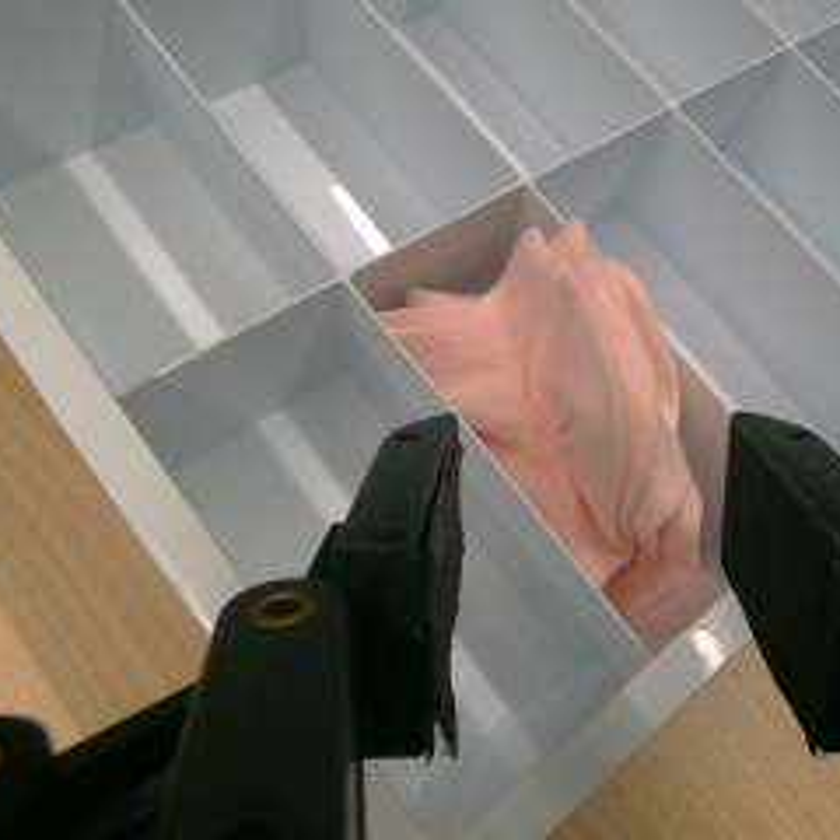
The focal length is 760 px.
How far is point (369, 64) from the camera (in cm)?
24.2
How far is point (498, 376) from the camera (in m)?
0.207
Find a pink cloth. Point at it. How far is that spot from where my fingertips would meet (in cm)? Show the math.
Where the fingertips would meet: at (590, 464), depth ≈ 11.2 cm
Pink cloth: at (544, 355), depth ≈ 19.9 cm
Forward = object depth - fingertip depth = 19.9 - 11.2 = 8.7 cm
Right of the fingertips ≈ -0.5 cm
Down from the fingertips ≈ -2.3 cm
Distance = sqrt(forward^2 + right^2 + down^2) = sqrt(8.7^2 + (-0.5)^2 + (-2.3)^2) = 9.0 cm
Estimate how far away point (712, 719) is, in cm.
21.5
